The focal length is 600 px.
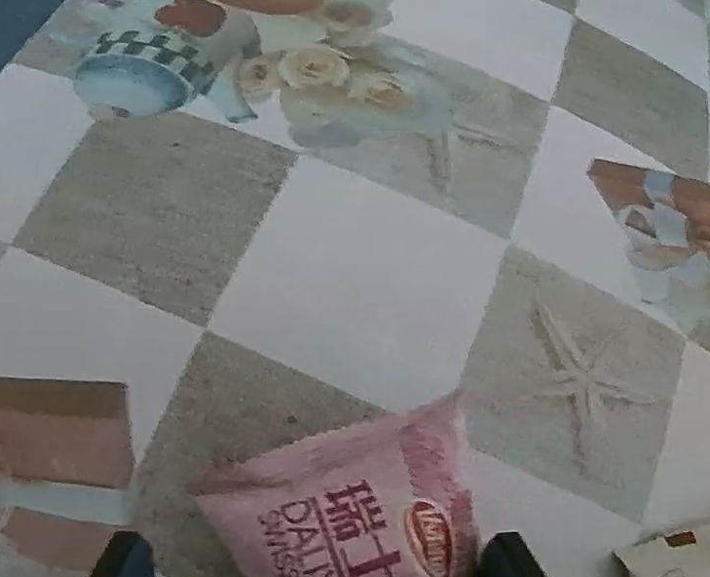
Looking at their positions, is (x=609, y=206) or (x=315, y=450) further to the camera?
(x=609, y=206)

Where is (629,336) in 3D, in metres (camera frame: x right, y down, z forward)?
(0.083, 0.012, 0.168)

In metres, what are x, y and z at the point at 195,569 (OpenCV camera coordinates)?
(-0.039, 0.067, 0.129)

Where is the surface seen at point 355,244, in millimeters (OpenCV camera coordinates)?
(0, -12, 167)

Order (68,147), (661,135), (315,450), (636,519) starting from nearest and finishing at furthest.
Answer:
1. (315,450)
2. (636,519)
3. (68,147)
4. (661,135)

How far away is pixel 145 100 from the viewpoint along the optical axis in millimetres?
180

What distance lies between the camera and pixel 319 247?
166 mm

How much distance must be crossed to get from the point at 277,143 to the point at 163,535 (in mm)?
116

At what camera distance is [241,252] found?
16.3 cm

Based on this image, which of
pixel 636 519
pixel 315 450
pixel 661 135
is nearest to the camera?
pixel 315 450

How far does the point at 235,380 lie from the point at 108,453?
38 millimetres

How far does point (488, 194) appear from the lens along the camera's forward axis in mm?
180

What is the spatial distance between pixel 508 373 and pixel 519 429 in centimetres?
1.5

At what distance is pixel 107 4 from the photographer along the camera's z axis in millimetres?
197

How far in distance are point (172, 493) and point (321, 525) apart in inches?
1.76

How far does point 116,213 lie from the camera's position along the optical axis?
0.163 m

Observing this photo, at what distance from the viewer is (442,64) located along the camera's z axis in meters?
0.199

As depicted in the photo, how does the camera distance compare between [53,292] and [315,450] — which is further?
[53,292]

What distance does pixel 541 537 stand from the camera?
14.2 cm

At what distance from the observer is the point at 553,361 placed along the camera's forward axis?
162 mm

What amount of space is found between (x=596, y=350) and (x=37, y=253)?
0.164 m

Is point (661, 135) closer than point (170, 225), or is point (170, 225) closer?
point (170, 225)

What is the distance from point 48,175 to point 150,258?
4.7 centimetres
